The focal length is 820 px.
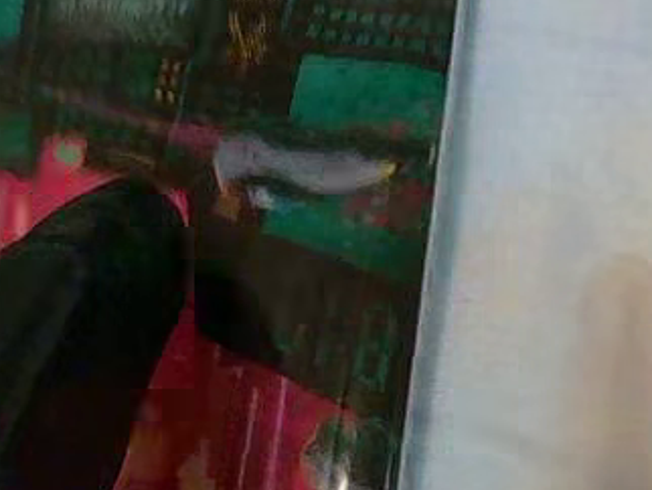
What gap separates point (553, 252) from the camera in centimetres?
10.4

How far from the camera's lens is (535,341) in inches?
3.93

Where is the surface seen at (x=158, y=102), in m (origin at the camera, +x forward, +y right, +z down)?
(0.118, -0.024, -0.021)

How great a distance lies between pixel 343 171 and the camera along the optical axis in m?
0.108

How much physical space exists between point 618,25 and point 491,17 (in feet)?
0.063

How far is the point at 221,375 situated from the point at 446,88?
49 millimetres

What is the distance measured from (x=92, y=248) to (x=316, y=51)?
5.2cm

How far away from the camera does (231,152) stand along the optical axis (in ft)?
0.368

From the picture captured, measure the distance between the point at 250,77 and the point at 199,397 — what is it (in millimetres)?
45

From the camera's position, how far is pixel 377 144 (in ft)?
0.358

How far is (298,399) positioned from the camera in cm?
9.9

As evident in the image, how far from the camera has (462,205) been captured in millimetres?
107

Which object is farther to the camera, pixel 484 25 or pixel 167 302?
pixel 484 25

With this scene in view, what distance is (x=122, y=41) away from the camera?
0.124 metres

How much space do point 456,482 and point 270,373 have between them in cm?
2.5

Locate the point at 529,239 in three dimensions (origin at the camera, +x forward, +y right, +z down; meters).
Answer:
(0.105, 0.026, -0.001)

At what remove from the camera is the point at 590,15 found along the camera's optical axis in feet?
0.389

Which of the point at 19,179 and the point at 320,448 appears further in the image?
the point at 19,179

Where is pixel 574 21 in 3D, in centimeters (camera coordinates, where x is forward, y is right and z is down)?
(11.9, 3.8, -3.4)
